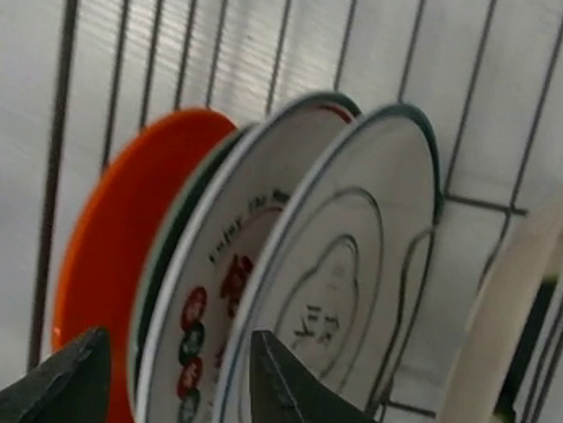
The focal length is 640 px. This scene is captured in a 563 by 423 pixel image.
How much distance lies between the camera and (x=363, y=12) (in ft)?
1.059

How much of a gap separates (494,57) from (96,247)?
21.0 centimetres

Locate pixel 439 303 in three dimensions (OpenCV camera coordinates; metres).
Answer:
(0.080, 0.048, 0.334)

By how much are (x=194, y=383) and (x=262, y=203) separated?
0.068 m

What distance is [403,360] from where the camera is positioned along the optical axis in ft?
1.112

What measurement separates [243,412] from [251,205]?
2.76 inches

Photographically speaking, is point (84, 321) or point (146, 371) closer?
point (146, 371)

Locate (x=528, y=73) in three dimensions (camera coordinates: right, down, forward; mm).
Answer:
(114, -63, 317)

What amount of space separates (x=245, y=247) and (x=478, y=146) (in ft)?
0.496

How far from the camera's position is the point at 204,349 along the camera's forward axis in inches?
8.60

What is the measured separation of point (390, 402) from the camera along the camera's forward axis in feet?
1.111

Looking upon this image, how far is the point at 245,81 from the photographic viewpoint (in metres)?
0.336

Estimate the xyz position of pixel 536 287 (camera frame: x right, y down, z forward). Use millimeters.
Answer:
(83, 25, 217)

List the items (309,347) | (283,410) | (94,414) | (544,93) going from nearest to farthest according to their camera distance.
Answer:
(283,410), (94,414), (309,347), (544,93)

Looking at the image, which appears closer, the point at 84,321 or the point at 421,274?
the point at 84,321

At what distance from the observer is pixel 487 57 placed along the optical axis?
1.044 ft

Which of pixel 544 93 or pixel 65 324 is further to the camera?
pixel 544 93

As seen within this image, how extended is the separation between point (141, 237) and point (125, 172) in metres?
0.026

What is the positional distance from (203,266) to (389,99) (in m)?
0.161

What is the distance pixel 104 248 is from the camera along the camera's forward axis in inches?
8.69

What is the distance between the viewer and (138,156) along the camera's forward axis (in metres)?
0.229

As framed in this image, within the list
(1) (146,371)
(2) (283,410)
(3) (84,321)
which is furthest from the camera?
(3) (84,321)

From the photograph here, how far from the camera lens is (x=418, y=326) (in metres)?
0.336
